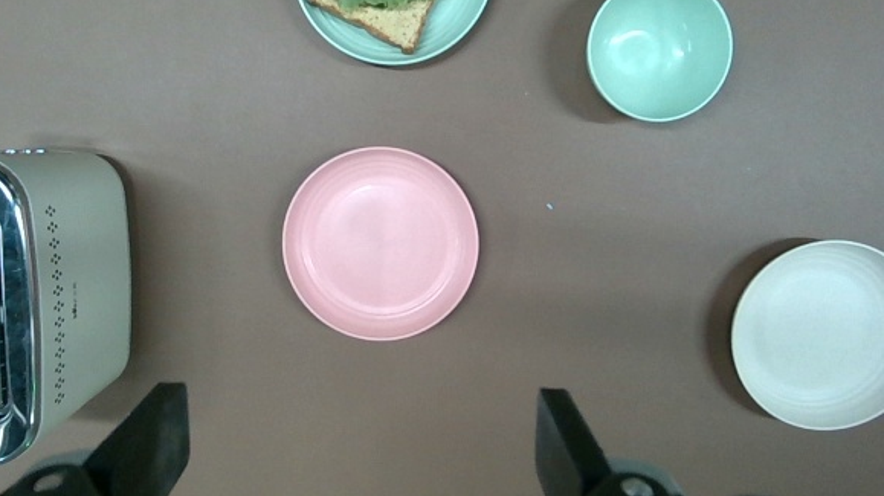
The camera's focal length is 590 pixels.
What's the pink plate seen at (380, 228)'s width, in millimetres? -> 200
